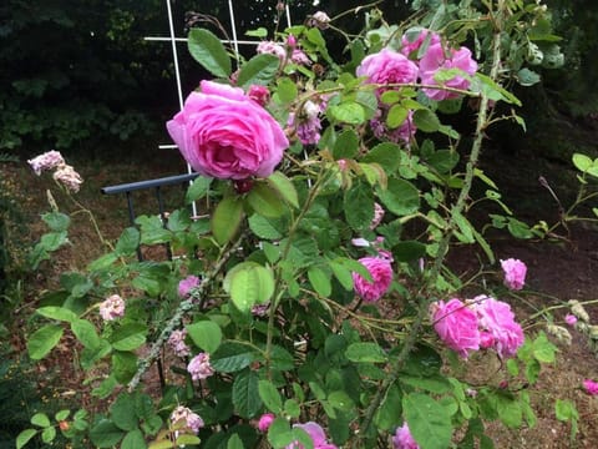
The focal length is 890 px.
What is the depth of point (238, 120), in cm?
76.0
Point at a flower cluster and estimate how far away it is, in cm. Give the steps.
Pixel: (477, 326)
Edge pixels: (432, 316), (523, 337)
Apparent size = √((523 − 432)² + (337 − 316)²) = 93 px
Physical size ≈ 10.9 cm
Distance = focal length × physical size ÷ apparent size = 890 × 10.9 ÷ 93 = 104.3 cm
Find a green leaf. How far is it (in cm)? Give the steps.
Pixel: (247, 394)
Edge pixels: (246, 371), (247, 418)
Apparent size = √((247 − 246)² + (418 − 371)²) = 47 px
Physical size ≈ 5.3 cm
Distance = focal length × physical size ÷ apparent size = 890 × 5.3 ÷ 47 = 100.4 cm
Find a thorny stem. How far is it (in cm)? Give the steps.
Pixel: (181, 313)
Edge pixels: (128, 389), (243, 233)
Apparent size = √((243 − 128)² + (389 − 233)²) = 194 px
Physical size ≈ 21.7 cm
Distance = focal length × physical size ÷ apparent size = 890 × 21.7 ÷ 194 = 99.6 cm
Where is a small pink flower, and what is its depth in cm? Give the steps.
Pixel: (456, 326)
Edge pixels: (440, 301), (471, 349)
Apparent size = √((471 − 440)² + (349 − 301)²) = 57 px
Physical size ≈ 6.5 cm
Distance = focal length × physical size ÷ apparent size = 890 × 6.5 ÷ 57 = 101.5 cm
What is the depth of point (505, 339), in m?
1.048
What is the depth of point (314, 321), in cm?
114.3
